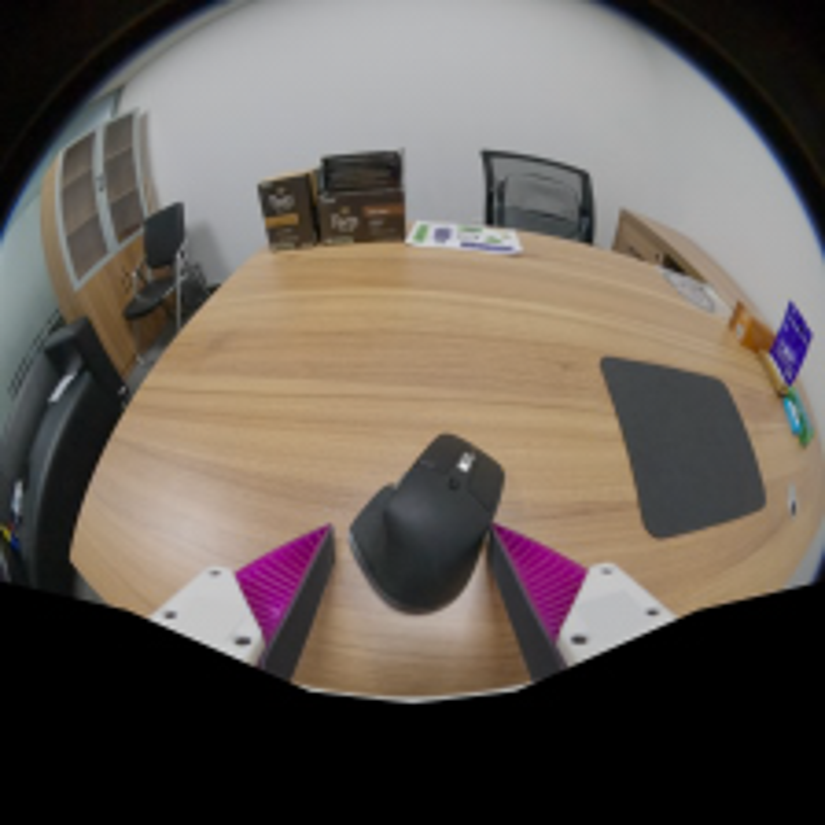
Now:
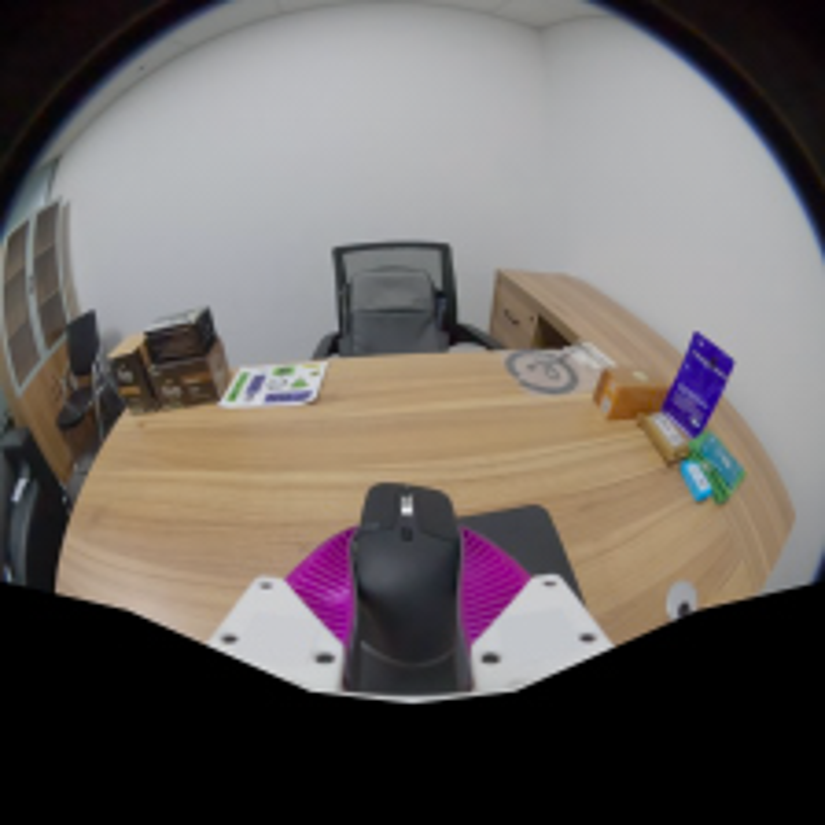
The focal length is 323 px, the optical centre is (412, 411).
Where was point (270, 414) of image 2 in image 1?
[472, 256]
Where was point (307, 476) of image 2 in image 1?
[541, 307]
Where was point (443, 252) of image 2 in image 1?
[584, 178]
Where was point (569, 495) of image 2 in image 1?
[732, 382]
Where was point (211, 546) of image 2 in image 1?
[444, 356]
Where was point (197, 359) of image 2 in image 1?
[389, 189]
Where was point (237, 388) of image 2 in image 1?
[421, 234]
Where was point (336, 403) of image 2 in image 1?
[540, 261]
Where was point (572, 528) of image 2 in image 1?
[740, 406]
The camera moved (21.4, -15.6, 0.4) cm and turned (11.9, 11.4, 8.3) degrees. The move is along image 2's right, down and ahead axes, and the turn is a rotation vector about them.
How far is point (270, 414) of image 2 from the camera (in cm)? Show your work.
Match in image 1: (472, 256)
Lens distortion: too large to triangulate
Depth by eye ~ 51.5 cm
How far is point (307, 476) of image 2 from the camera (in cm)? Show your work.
Match in image 1: (541, 307)
Lens distortion: too large to triangulate
Depth by eye ~ 41.6 cm
